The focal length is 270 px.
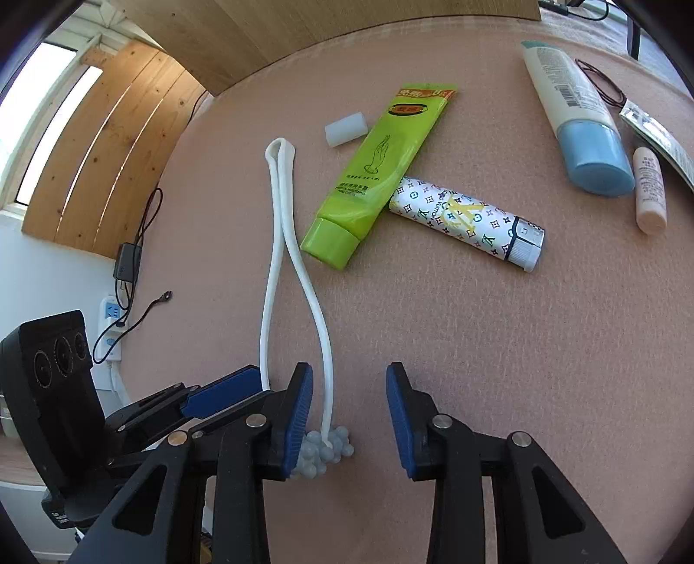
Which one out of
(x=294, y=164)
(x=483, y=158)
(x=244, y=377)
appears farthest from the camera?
(x=294, y=164)

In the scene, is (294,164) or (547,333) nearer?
(547,333)

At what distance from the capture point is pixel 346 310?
0.146m

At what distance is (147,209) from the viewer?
38.1 cm

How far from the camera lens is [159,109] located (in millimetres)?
337

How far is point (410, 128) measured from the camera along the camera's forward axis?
0.129 metres

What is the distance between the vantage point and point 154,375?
27.1 cm

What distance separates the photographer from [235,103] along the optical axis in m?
0.289

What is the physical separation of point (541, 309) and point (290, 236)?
0.150m

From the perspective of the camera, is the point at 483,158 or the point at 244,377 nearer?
the point at 483,158

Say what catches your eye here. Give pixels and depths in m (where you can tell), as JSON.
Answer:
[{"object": "small pink bottle", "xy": [649, 195]}, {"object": "green tube", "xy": [378, 174], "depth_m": 0.132}, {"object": "blue cap", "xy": [596, 158]}, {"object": "foil sachet", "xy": [655, 135]}, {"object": "patterned tube", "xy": [469, 221], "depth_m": 0.109}, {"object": "small white cap", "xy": [346, 129], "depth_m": 0.154}]

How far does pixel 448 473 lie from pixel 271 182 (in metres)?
0.203

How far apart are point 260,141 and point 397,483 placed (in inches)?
11.81

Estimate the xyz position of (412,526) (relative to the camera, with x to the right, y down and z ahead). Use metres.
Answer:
(0.035, 0.124, 0.105)

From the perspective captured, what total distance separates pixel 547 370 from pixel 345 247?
11.5 cm

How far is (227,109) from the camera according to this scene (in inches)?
11.68

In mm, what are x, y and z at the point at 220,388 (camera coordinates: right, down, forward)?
(-82, 56, 152)

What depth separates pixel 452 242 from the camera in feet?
0.400
